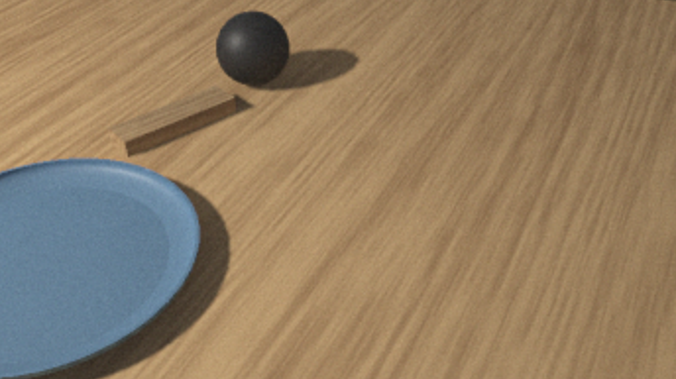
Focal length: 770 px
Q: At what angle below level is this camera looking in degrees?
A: 37
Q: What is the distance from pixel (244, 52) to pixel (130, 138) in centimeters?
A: 11
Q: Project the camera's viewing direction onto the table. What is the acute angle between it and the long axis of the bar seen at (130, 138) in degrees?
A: 49
